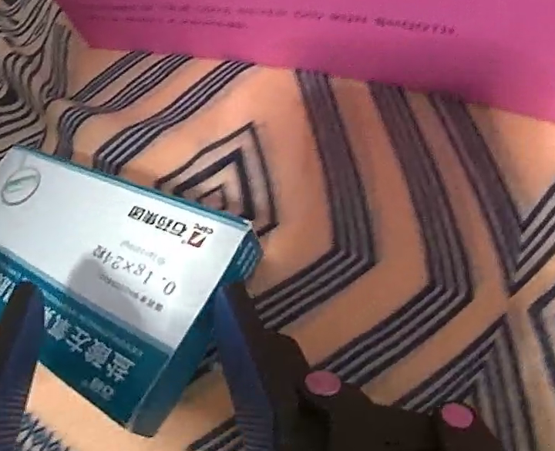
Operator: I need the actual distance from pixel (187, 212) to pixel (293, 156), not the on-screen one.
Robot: It comes to 4.8 centimetres.
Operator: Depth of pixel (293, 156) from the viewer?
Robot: 16.5 centimetres or so.
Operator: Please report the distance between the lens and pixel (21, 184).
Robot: Depth: 15.6 centimetres.
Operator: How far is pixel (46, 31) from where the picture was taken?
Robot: 25.3 centimetres, roughly.
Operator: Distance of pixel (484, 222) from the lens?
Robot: Looks like 13.7 centimetres.
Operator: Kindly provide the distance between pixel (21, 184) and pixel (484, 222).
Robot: Estimated: 16.0 centimetres.
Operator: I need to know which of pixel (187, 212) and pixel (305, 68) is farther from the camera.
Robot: pixel (305, 68)
